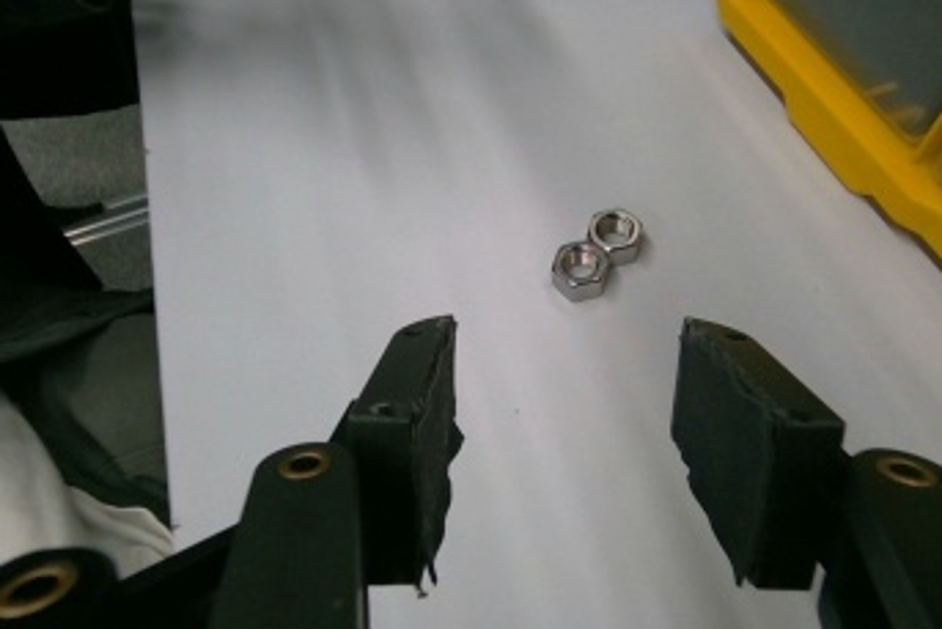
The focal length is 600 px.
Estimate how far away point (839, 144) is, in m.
0.246
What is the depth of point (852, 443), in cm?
20.2
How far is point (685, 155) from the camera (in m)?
0.271
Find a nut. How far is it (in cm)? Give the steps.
Location: (583, 259)
Opposite edges: (580, 243), (580, 300)
Apparent size = 300 - 243 = 57 px
True size: about 2.3 cm
Depth = focal length * true size / apparent size = 600 * 2.3 / 57 = 24.2 cm
